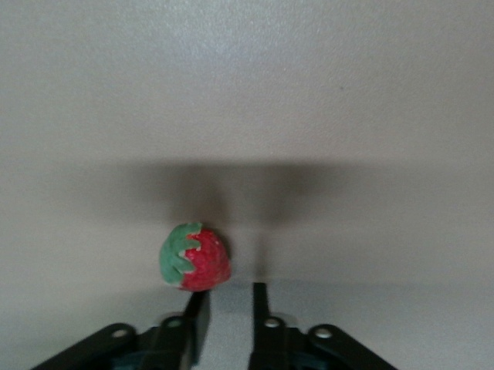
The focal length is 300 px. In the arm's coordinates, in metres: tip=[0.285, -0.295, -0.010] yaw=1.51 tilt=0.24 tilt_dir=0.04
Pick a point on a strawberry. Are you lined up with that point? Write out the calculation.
Strawberry: at (194, 264)
Spot straight below the gripper: (230, 301)
Offset right in the image ~ -0.013 m
Offset up in the image ~ 0.038 m
Image right, in the arm's axes = (cos(yaw), sin(yaw)) = (cos(1.51), sin(1.51)) = (0.061, 0.998)
Image up, in the arm's axes = (-sin(yaw), cos(yaw)) = (-0.998, 0.061)
Move = offset right * image right + offset up * image up = -0.013 * (0.061, 0.998) + 0.038 * (-0.998, 0.061) = (-0.039, -0.011) m
New position = tip + move = (0.285, -0.295) + (-0.039, -0.011) = (0.246, -0.306) m
Length of the move = sqrt((-0.039)**2 + (-0.011)**2) = 0.041 m
Lined up (within 0.02 m)? 0.041 >= 0.02, so no
